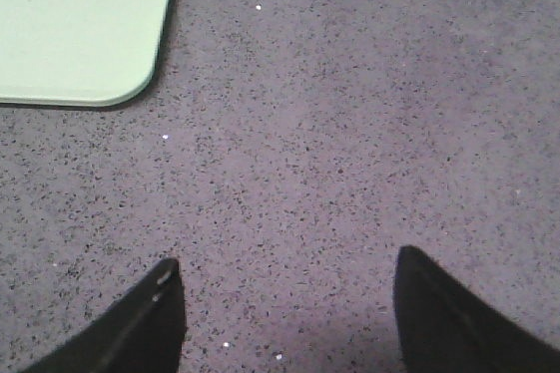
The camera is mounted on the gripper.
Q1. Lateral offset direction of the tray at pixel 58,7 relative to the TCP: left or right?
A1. left

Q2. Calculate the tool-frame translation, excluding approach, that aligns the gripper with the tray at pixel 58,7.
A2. left 7.1 inches; up 1.7 inches

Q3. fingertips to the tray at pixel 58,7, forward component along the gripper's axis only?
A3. about 11.8 inches

